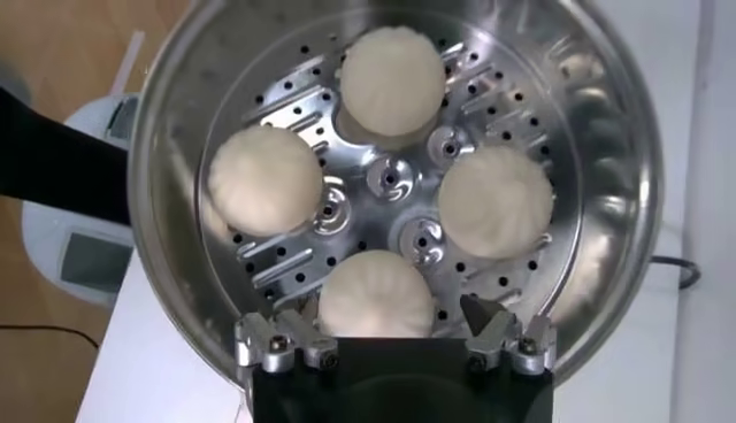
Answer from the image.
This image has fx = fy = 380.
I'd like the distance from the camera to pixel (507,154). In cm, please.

24.1

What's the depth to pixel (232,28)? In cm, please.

25.4

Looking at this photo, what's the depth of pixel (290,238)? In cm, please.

27.6

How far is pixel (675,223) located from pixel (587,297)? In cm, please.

31.8

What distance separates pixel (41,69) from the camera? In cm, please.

131.3

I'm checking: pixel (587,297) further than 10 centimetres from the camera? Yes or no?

Yes.

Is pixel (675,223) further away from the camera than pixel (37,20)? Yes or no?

No.

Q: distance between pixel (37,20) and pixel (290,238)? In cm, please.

171.1

